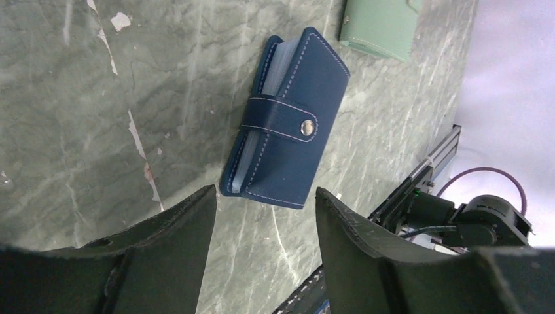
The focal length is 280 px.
Starting at the middle of the photo, does the path to the pale green wallet located at (378, 27) head towards or away from the right border?
Answer: Towards.
Which image half, right or left, should the arm drop a lid in so it is on the other side from the pale green wallet located at (378, 27)?
Answer: Left.
